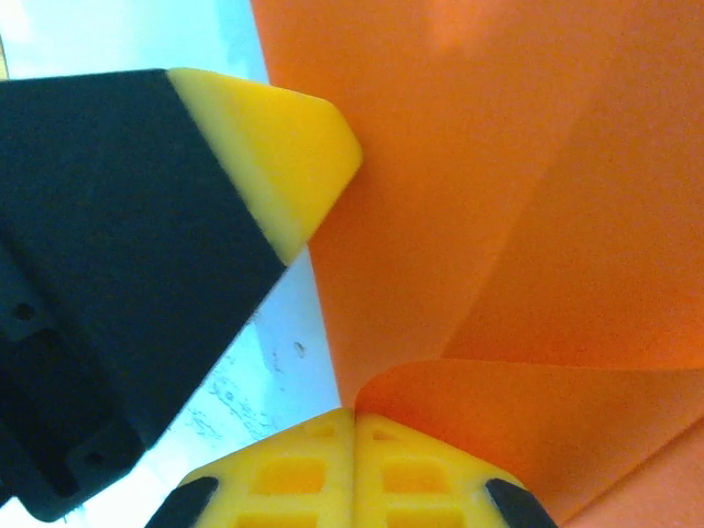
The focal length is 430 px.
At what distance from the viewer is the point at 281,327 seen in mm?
136

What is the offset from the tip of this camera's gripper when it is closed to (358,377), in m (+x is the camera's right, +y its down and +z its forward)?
(0.001, -0.007, 0.023)

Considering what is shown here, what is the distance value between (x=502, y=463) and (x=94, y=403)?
0.240 ft

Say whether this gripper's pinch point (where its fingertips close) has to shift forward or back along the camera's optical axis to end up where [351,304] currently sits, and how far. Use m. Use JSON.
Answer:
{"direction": "forward", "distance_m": 0.019}

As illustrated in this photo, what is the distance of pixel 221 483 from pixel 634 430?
6.5 cm

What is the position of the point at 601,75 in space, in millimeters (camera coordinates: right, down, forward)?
(37, -29, 64)

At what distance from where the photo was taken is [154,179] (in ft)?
0.21

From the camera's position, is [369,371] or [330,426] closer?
[330,426]

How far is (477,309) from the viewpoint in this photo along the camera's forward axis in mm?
87

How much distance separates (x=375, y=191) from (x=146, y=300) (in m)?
0.06

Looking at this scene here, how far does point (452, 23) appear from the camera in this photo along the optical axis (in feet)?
0.26

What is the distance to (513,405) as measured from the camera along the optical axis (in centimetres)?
7.8

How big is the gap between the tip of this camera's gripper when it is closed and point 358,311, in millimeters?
30

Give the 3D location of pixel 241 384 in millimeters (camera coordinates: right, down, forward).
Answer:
(-41, 44, 162)

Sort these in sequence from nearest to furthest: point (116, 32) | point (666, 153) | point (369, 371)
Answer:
point (666, 153), point (369, 371), point (116, 32)

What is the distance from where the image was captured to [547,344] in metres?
0.08

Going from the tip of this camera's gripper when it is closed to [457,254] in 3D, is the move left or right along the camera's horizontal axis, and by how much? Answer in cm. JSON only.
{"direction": "right", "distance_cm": 2.1}

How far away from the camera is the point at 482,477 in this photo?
0.211 ft

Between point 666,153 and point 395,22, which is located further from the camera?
point 395,22

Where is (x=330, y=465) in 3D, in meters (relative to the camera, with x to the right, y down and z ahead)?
(-0.003, 0.031, 0.068)

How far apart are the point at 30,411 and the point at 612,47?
104 mm

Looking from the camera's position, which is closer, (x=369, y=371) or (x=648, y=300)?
(x=648, y=300)

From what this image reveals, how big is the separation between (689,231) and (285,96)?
0.223 feet

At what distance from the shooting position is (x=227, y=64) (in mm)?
129

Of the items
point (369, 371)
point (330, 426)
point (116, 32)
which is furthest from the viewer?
point (116, 32)

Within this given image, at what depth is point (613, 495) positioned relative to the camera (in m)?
0.07
